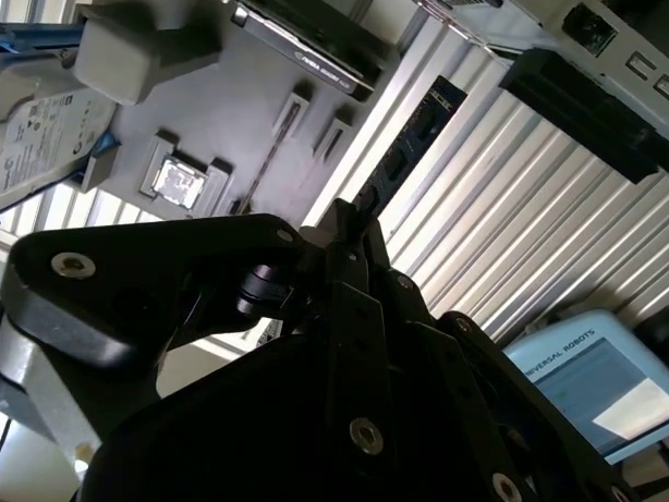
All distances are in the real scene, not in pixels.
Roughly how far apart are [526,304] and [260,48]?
1.083 feet

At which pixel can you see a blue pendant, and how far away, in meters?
(594, 383), 0.424 meters

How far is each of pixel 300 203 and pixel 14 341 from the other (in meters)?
0.302

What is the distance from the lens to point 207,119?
331 mm

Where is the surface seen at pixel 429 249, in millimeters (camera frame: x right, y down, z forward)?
(86, -1, 390)

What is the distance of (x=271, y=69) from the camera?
312 millimetres

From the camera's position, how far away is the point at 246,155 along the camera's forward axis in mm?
345

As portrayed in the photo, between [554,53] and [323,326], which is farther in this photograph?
[554,53]

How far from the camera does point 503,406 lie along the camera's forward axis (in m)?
0.100

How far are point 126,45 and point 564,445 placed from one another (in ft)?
0.689

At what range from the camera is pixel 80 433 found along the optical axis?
0.206ft

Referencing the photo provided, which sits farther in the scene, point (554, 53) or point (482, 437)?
point (554, 53)

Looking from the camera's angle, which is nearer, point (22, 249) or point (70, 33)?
point (22, 249)

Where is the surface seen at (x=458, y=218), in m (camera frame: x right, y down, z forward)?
(0.107, -0.028, 0.374)

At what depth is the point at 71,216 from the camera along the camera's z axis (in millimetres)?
381

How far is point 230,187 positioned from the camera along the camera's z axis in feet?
1.176

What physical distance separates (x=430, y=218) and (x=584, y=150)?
5.17 inches

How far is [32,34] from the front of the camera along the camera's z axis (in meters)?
0.211

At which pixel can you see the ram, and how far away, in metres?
(420, 121), 0.133 metres
